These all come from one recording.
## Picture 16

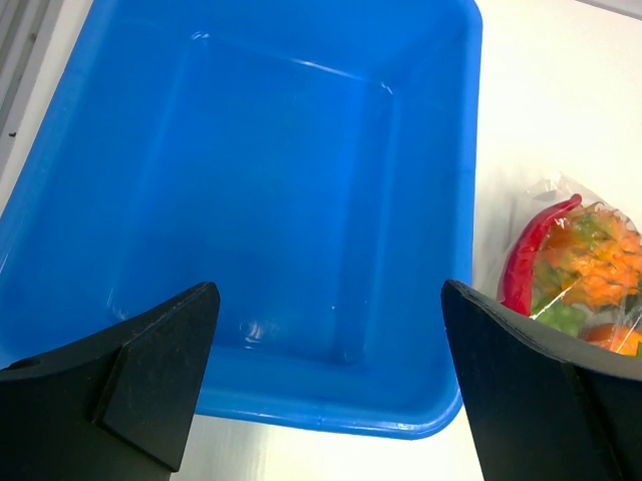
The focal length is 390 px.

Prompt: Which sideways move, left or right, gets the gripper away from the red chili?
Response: left

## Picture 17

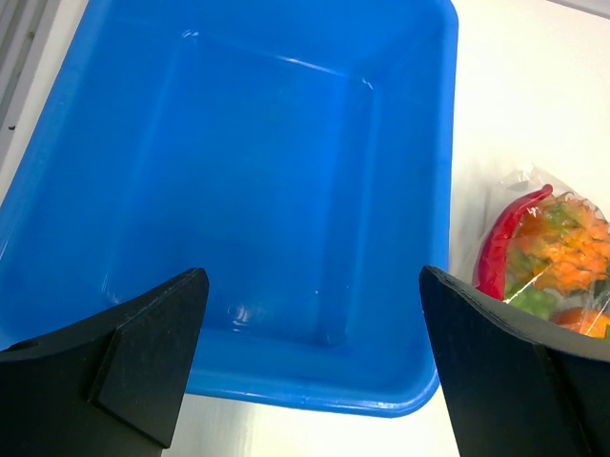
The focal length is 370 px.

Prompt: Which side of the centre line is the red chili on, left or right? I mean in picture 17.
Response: right

